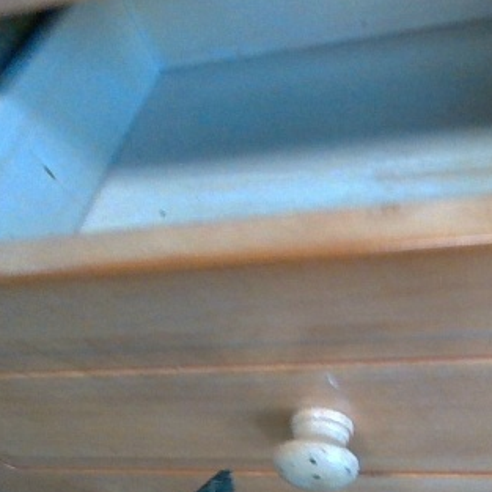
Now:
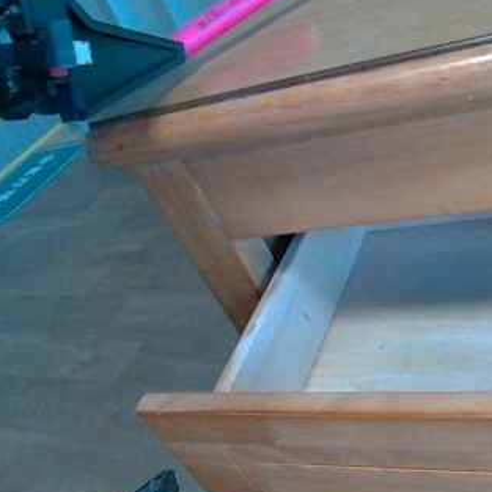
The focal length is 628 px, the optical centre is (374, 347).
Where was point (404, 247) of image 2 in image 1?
[206, 87]
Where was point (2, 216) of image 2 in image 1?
out of view
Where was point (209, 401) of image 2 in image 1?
out of view
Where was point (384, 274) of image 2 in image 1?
[177, 121]
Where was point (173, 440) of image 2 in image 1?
out of view
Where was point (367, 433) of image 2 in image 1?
[27, 310]
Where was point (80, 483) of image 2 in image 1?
out of view
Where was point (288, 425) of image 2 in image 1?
out of view
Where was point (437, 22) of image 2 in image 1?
out of view
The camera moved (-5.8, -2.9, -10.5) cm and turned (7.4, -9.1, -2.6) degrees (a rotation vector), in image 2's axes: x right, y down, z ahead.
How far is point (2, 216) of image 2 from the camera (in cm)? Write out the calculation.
In image 1: out of view, so can't triangulate
Depth by eye ≈ 172.4 cm
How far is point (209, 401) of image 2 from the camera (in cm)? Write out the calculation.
In image 1: out of view, so can't triangulate
Depth by eye ≈ 29.7 cm
